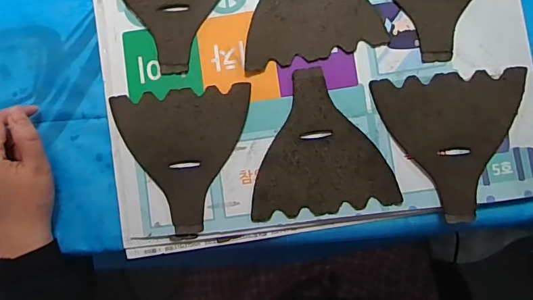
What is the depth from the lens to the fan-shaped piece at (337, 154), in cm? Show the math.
Opposite edges: (318, 66), (318, 216)
True size across the view ≈ 13.7 cm
Apparent size = 216 - 66 = 150 px
Focal length ≈ 410 px
Distance = focal length × true size / apparent size = 410 × 13.7 / 150 = 37.4 cm
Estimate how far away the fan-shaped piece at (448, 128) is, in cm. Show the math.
Opposite edges: (368, 85), (525, 85)
True size across the view ≈ 14.2 cm
Apparent size = 525 - 368 = 157 px
Distance = focal length × true size / apparent size = 410 × 14.2 / 157 = 37.1 cm
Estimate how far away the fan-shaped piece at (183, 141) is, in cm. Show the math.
Opposite edges: (179, 89), (179, 236)
True size across the view ≈ 13.7 cm
Apparent size = 236 - 89 = 147 px
Distance = focal length × true size / apparent size = 410 × 13.7 / 147 = 38.2 cm
